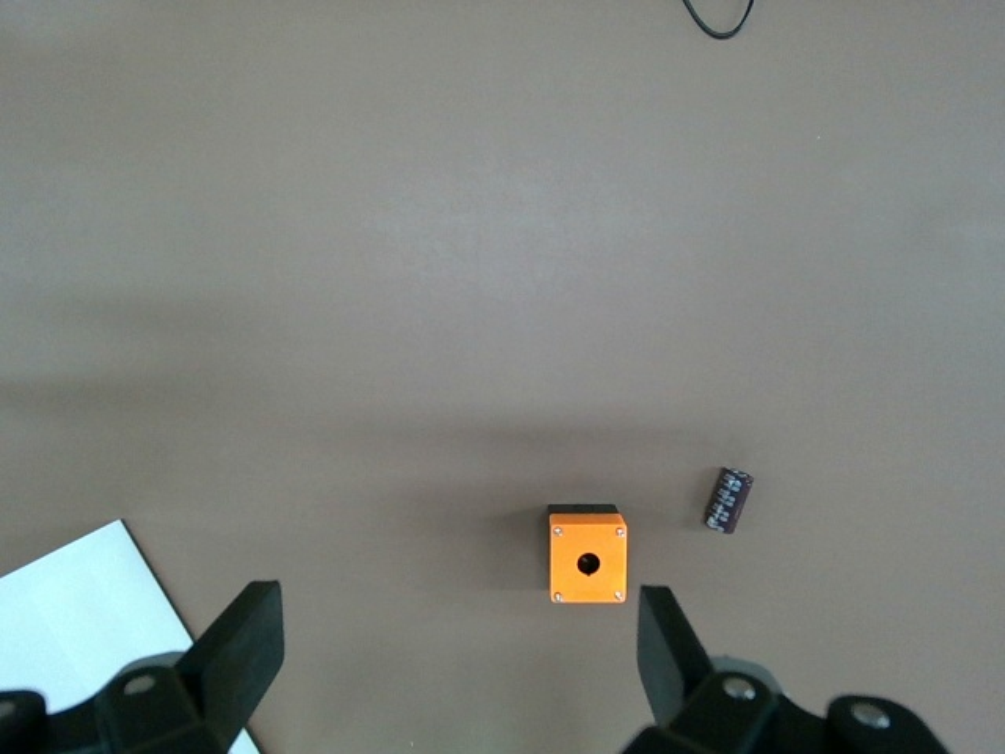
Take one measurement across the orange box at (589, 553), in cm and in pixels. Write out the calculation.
Real size ≈ 7.4 cm
Edges: (550, 553), (627, 553)
Size in the image = 627 − 550 = 77 px
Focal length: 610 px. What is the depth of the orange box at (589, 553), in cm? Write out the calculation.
Depth = focal length × real size ÷ size in the image = 610 × 7.4 ÷ 77 = 58.6 cm
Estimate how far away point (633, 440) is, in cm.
63.0
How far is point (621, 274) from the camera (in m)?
0.61
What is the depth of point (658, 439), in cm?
63.0
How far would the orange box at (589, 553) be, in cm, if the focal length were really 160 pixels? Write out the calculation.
Depth = focal length × real size ÷ size in the image = 160 × 7.4 ÷ 77 = 15.4 cm
